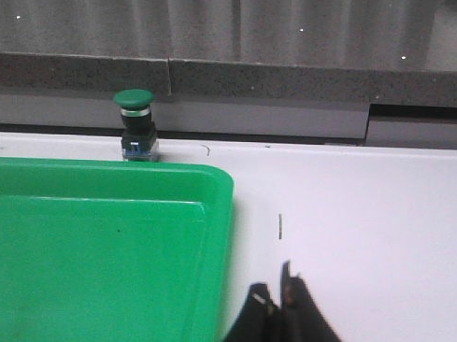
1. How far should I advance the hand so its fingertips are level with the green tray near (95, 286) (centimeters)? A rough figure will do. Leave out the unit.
19
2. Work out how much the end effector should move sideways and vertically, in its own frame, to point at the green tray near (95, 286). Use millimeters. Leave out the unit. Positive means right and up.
-129, -109
